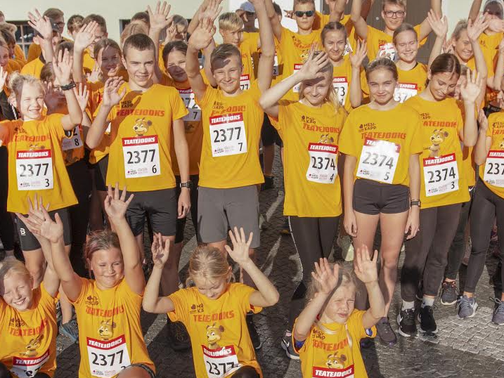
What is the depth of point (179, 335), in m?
4.746
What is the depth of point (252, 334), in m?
4.783
